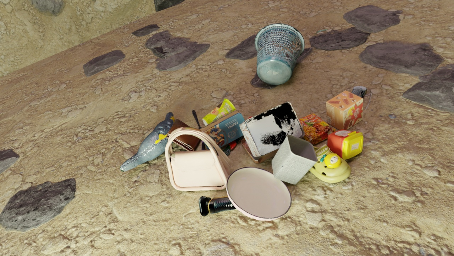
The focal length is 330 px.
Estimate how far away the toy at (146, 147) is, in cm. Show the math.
Opposite edges: (172, 113), (121, 171)
Physical span ≈ 30.0 cm
Apparent span = √((172 - 121)² + (171 - 113)²) = 77 px
Depth = focal length · physical span / apparent span = 330 · 30.0 / 77 = 128.6 cm
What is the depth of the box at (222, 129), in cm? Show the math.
Opposite edges: (207, 133), (242, 115)
Physical span ≈ 14.6 cm
Apparent span = √((242 - 207)² + (133 - 115)²) = 39 px
Depth = focal length · physical span / apparent span = 330 · 14.6 / 39 = 123.5 cm
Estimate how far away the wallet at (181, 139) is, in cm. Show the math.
Opposite edges: (170, 128), (198, 144)
Physical span ≈ 12.4 cm
Apparent span = √((198 - 170)² + (144 - 128)²) = 32 px
Depth = focal length · physical span / apparent span = 330 · 12.4 / 32 = 127.9 cm
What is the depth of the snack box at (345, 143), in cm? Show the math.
Opposite edges: (327, 144), (363, 144)
Physical span ≈ 11.2 cm
Apparent span = 363 - 327 = 36 px
Depth = focal length · physical span / apparent span = 330 · 11.2 / 36 = 102.7 cm
